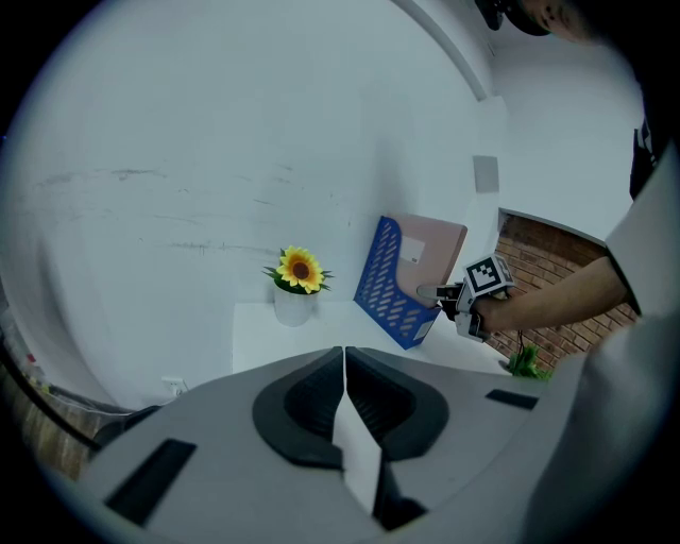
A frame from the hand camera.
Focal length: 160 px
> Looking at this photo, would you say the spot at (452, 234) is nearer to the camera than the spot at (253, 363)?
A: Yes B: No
B
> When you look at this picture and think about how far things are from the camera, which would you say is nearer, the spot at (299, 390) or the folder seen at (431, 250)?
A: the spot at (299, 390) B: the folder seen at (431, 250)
A
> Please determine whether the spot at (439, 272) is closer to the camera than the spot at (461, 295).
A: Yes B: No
B
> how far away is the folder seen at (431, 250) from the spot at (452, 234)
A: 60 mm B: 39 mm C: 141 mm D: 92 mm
A
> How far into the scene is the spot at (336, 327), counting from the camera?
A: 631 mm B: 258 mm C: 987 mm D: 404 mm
D
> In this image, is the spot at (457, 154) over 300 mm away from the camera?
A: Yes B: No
A
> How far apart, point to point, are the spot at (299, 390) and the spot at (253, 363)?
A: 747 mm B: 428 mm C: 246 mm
C
